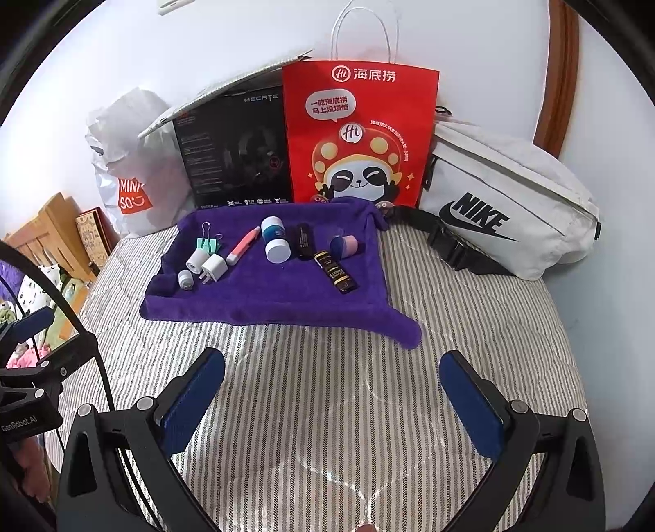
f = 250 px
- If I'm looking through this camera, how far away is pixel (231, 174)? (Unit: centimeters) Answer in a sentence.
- Pixel (231, 174) appears at a camera distance of 41.3 cm.
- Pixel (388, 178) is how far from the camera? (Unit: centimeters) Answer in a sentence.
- The estimated depth of pixel (388, 178) from the camera is 39.7 cm.
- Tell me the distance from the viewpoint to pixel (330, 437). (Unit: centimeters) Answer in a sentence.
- Pixel (330, 437) has a depth from the camera of 22.2 cm.
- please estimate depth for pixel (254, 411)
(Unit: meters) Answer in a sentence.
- Looking through the camera, pixel (254, 411) is about 0.238 m away.
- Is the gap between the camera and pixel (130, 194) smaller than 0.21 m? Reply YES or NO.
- NO
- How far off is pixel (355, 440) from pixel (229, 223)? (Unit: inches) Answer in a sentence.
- Pixel (229, 223) and pixel (355, 440) are 15.6 in apart.
